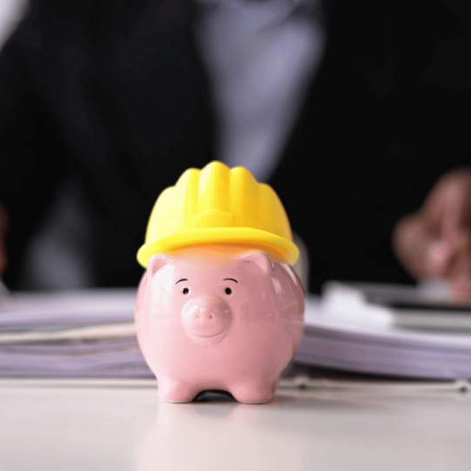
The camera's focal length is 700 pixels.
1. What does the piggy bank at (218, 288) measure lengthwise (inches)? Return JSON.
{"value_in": 4.1}
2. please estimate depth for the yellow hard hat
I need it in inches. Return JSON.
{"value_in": 12.4}
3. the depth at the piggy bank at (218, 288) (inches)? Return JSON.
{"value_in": 12.3}
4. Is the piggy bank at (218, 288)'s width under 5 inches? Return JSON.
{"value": true}
